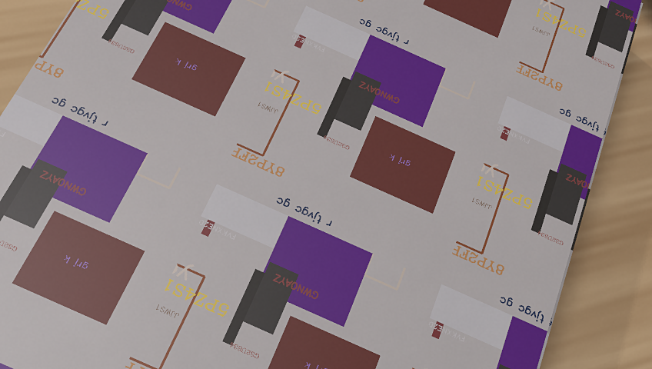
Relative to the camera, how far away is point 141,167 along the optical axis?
10.56 inches

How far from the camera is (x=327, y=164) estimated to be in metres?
0.280

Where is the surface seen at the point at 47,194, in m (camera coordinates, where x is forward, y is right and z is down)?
(0.260, -0.072, 0.003)

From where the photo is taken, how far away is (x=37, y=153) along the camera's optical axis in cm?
26.4

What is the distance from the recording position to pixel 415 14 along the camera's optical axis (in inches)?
12.16

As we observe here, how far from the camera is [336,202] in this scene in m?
0.276

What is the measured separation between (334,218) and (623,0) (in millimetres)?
130

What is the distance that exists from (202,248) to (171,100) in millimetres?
45

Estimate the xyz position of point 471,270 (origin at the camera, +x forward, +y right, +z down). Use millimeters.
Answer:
(275, 40, 23)

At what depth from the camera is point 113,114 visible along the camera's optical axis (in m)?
0.273

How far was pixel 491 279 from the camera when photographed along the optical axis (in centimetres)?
27.5

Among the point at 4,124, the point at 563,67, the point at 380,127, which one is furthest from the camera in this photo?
the point at 563,67

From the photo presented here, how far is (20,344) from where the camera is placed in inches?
9.53

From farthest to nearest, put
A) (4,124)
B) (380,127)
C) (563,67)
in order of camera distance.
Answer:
(563,67) → (380,127) → (4,124)

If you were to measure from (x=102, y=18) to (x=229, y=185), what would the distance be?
0.062 meters

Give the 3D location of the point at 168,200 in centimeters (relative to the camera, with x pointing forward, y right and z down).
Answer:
(26.6, -4.1, 0.4)

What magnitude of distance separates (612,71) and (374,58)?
7.7 centimetres

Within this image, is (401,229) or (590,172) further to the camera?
(590,172)

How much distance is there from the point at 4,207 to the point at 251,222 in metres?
0.063

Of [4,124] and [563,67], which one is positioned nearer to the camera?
[4,124]

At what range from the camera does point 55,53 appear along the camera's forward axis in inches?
10.94

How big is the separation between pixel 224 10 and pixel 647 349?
0.160 metres
